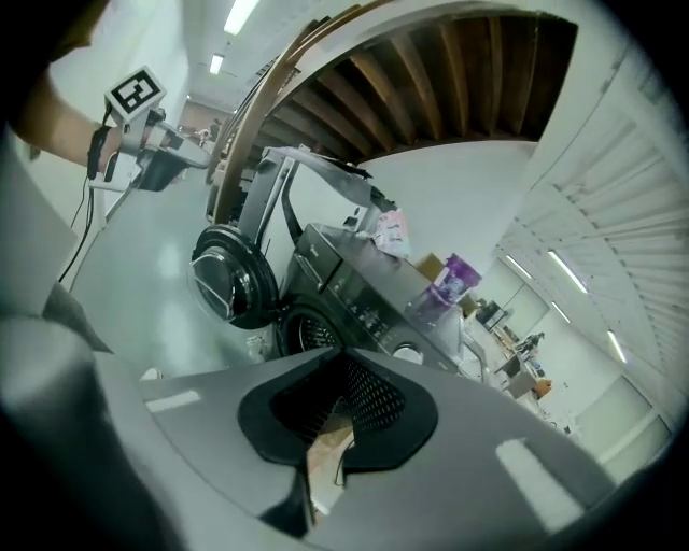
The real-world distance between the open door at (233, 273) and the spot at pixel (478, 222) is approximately 1.922 m.
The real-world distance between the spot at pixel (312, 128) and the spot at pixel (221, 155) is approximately 2.061 m.
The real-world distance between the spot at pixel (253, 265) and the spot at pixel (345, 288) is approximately 0.358 m.
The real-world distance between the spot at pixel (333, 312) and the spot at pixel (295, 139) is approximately 1.935 m.
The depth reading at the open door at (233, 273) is 0.539 m.
